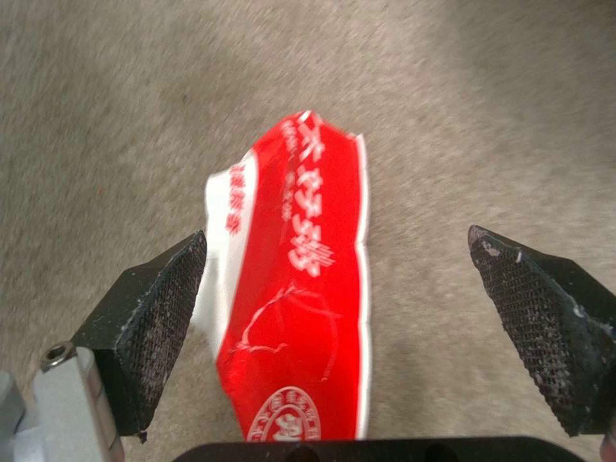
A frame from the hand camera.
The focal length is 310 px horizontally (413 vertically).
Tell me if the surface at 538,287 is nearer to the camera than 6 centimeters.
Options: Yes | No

No

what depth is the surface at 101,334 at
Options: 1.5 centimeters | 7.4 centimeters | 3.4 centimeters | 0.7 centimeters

7.4 centimeters

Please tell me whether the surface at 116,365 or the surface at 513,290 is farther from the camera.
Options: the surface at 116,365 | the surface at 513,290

the surface at 513,290

